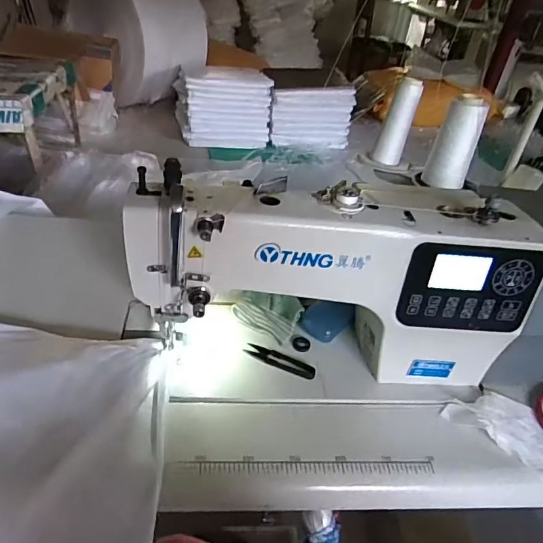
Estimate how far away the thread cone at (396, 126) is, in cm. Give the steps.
Opposite edges: (411, 77), (382, 165)
Physical size ≈ 18.6 cm
Size in pixels = √((411 - 382)² + (165 - 77)²) = 93 px
Focal length ≈ 460 px
Distance = focal length · physical size / size in pixels = 460 · 18.6 / 93 = 92.0 cm
